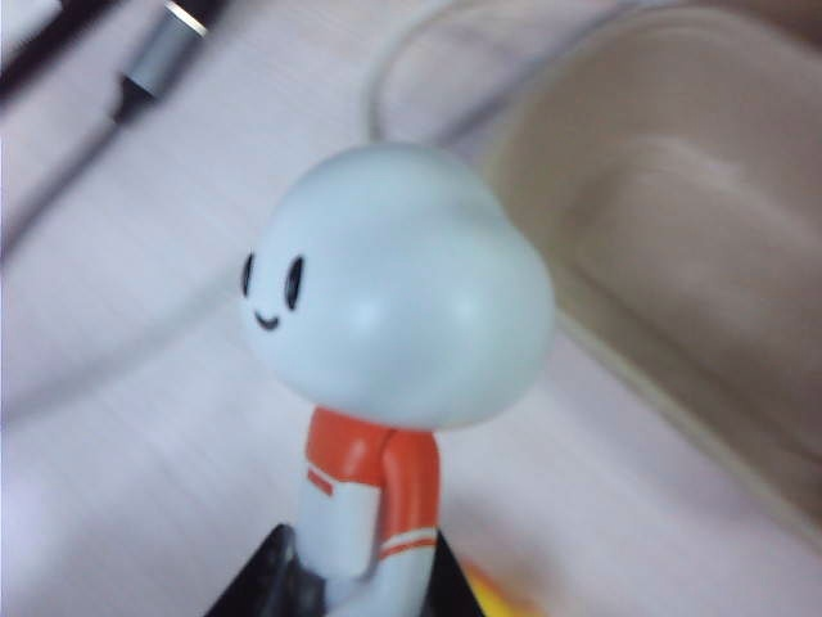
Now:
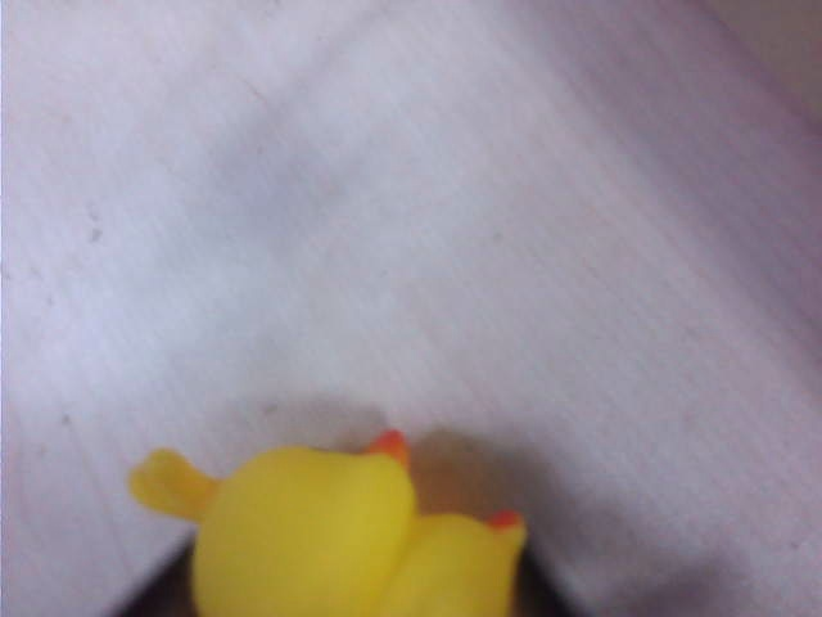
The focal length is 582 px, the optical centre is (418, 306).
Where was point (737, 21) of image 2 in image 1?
[594, 321]
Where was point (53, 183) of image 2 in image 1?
[232, 444]
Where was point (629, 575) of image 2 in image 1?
out of view
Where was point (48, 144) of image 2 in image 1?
[226, 422]
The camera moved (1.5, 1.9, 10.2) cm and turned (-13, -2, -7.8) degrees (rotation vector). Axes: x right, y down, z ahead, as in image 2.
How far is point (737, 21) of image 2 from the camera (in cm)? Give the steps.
Same point in image 1: (594, 321)
Lens distortion: small
Corrected for the turn = (594, 321) rotated by (13, 2, 7.8) degrees = (625, 213)
Disparity in y = 213 − 21 = 192 px
Pixels from centre = 213 − 306 = -93 px
Depth = (focal length × move down − pixels from centre × move ahead) / disparity = (582 × 1.9 − (-93) × 10.2) / 192 = (1105.8 − (-948.6)) / 192 = 2054.4 / 192 = 10.7 cm
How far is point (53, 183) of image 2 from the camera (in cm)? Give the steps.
Same point in image 1: (232, 444)
Lens distortion: small
Corrected for the turn = (232, 444) rotated by (13, 2, 7.8) degrees = (250, 285)
Disparity in x = 250 − 53 = 197 px
Pixels from centre = 250 − 418 = -168 px
Depth = (focal length × move right − pixels from centre × move ahead) / disparity = (582 × 1.5 − (-168) × 10.2) / 197 = (873 − (-1713.6)) / 197 = 2586.6 / 197 = 13.1 cm
